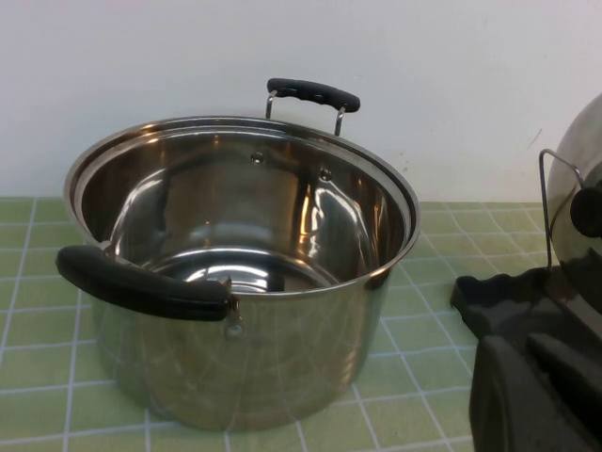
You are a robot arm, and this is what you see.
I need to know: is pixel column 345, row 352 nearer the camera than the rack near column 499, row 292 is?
yes
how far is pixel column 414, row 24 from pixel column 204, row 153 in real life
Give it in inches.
9.8
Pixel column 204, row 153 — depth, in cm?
48.4
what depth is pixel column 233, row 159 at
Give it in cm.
49.6
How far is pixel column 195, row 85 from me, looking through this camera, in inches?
21.9
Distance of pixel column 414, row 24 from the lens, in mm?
562
